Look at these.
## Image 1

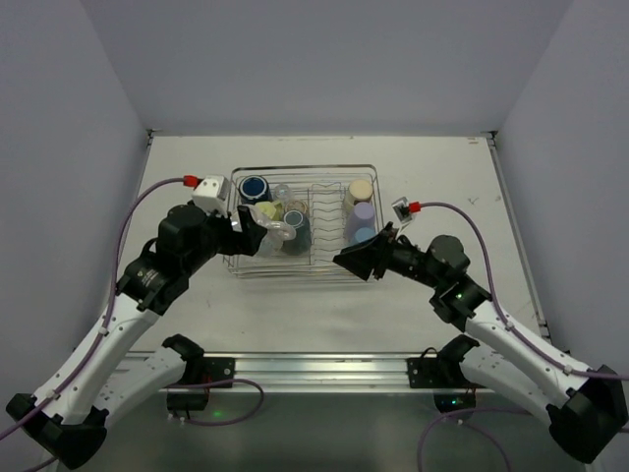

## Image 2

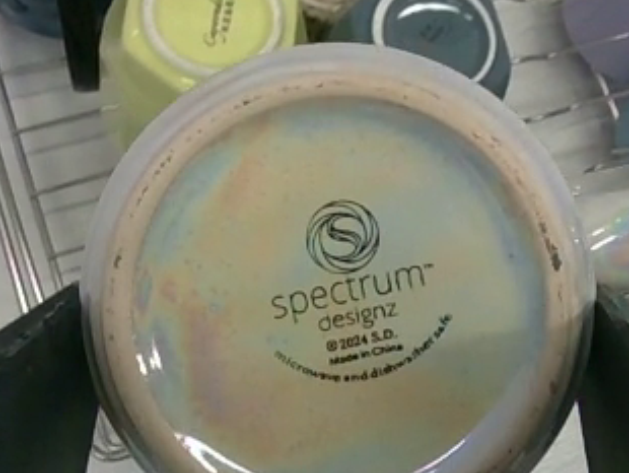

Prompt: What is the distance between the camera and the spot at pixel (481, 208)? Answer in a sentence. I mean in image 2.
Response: The spot at pixel (481, 208) sits about 12.9 cm away.

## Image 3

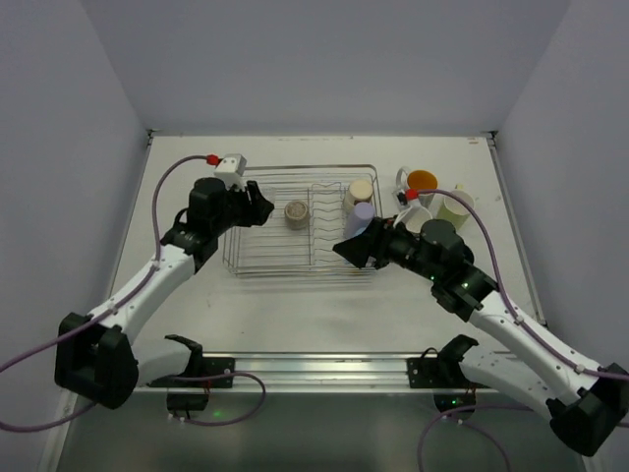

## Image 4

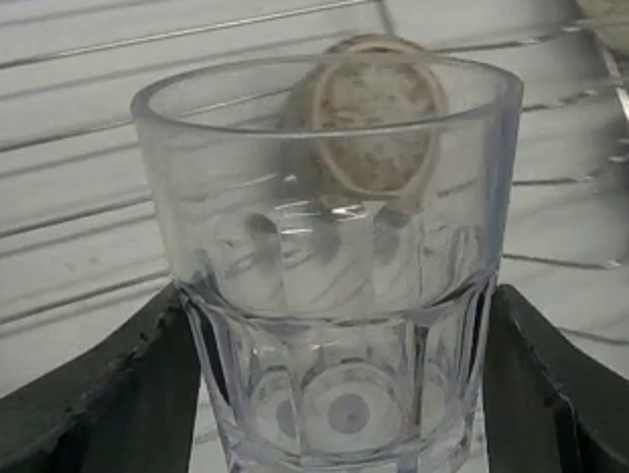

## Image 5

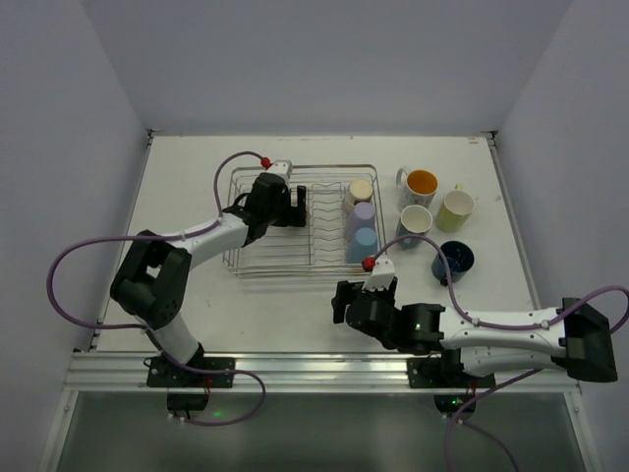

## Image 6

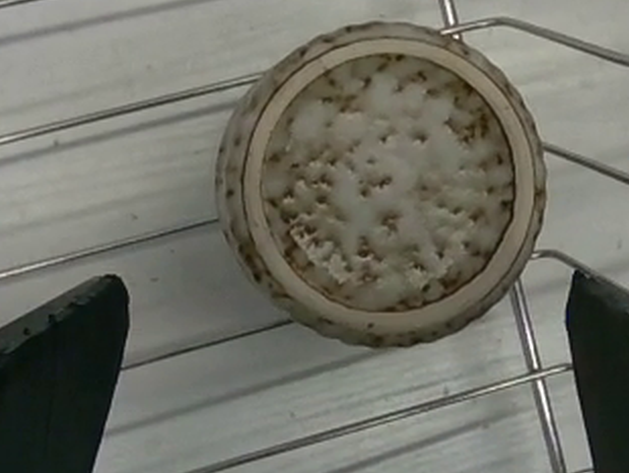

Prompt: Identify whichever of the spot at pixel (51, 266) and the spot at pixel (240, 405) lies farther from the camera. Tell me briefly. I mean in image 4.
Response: The spot at pixel (51, 266), by depth.

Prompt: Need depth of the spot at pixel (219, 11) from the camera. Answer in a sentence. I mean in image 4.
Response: The depth is 34.8 cm.

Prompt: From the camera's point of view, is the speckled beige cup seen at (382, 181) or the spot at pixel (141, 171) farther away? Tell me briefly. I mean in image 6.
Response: The spot at pixel (141, 171), I'd say.

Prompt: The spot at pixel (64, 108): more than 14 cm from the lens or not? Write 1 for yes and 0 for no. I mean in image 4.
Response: 1

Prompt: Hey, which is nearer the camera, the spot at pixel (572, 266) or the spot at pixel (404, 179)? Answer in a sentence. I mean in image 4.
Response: The spot at pixel (404, 179) is nearer.

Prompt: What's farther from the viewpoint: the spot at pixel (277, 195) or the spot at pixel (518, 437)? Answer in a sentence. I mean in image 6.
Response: That's the spot at pixel (518, 437).

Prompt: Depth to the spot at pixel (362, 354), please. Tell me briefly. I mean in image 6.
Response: Roughly 22.6 cm.

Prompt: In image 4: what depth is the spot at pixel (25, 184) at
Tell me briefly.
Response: Maybe 31.5 cm.

